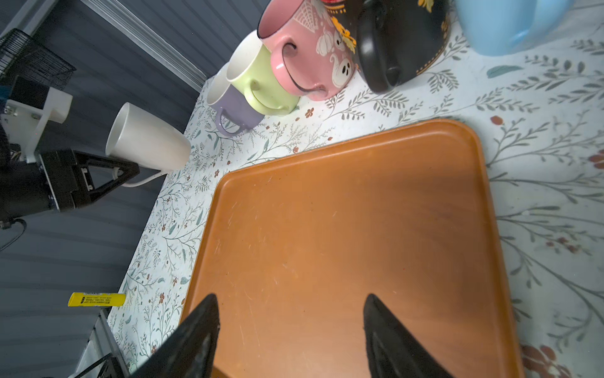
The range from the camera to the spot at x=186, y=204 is 48.6 centimeters.
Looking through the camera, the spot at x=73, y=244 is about 54.7 centimeters away.
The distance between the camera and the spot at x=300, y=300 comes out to 22.7 centimeters.
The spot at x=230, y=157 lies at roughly 43.9 centimeters from the camera.
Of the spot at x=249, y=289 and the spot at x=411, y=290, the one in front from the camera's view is the spot at x=411, y=290.
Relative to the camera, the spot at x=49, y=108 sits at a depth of 24.6 centimeters.
